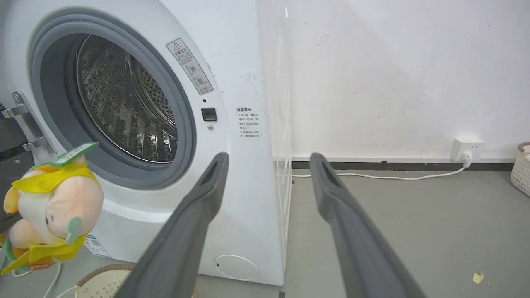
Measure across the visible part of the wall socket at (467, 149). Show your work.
True size ≈ 11.3 cm
Opposite edges: (451, 149), (483, 149)
Size in pixels = 483 - 451 = 32 px
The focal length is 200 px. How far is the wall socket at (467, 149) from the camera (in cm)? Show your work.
Depth = focal length * true size / size in pixels = 200 * 11.3 / 32 = 70.6 cm
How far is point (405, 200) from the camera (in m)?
0.725
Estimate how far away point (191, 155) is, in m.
0.373
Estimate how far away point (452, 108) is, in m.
0.711
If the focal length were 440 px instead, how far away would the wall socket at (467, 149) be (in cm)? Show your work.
Depth = focal length * true size / size in pixels = 440 * 11.3 / 32 = 155.4 cm
